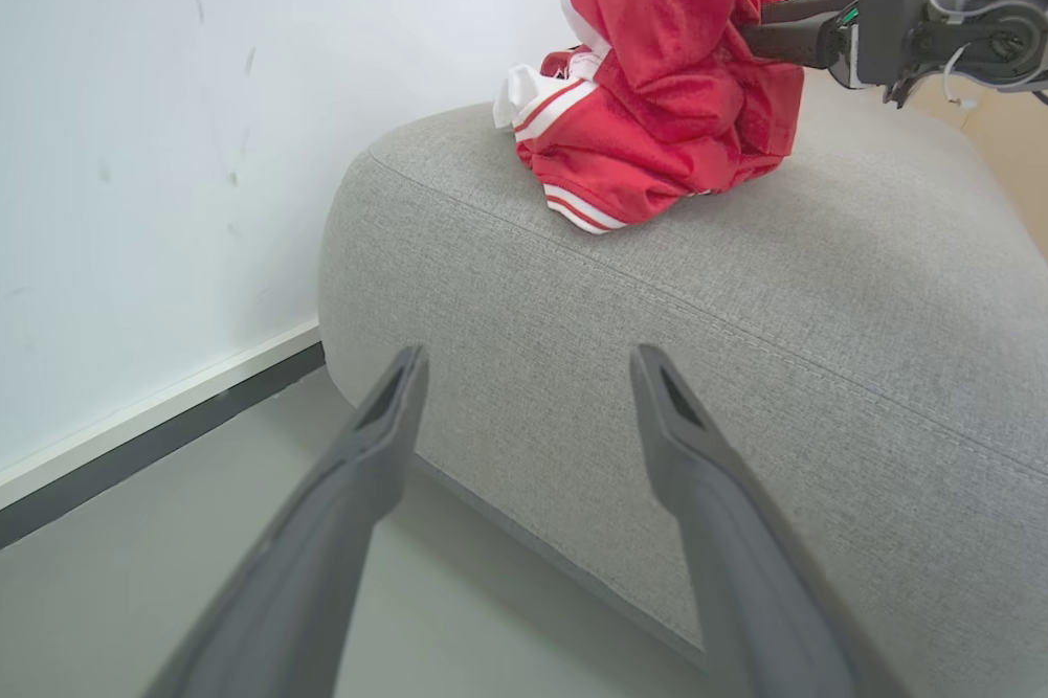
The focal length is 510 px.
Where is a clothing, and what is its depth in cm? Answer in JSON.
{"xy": [660, 102], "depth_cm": 28.8}
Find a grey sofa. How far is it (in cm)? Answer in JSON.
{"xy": [744, 312], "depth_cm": 27.6}
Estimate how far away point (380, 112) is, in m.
0.54
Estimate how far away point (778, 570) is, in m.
0.07
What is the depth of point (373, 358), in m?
0.39
